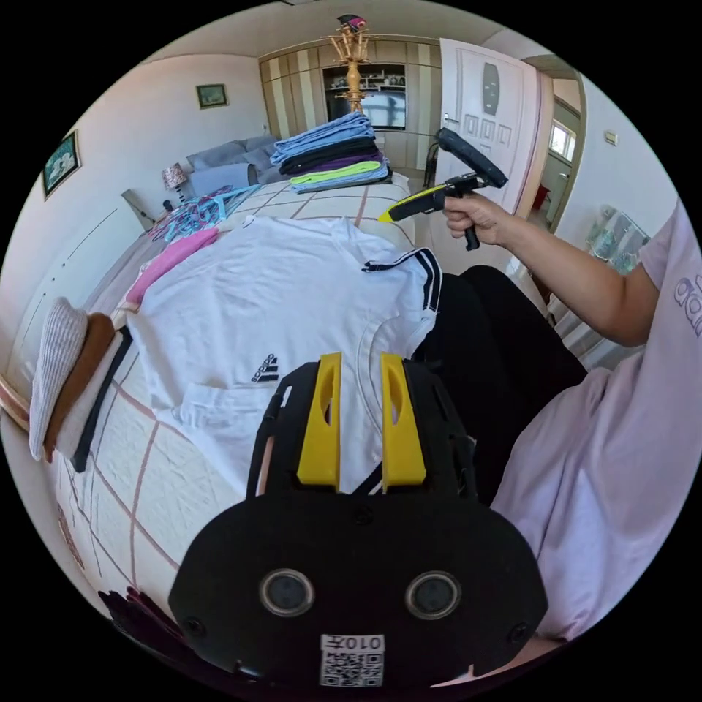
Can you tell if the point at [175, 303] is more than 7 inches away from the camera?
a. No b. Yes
b
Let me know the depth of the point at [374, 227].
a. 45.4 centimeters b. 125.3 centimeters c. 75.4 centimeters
a
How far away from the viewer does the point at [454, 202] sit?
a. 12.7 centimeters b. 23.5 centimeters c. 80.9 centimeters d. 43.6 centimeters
b
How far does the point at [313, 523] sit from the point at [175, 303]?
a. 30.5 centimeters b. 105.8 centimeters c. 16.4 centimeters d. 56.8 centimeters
d
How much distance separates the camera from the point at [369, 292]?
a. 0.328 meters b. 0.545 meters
a
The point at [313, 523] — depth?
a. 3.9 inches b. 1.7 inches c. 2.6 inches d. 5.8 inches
b
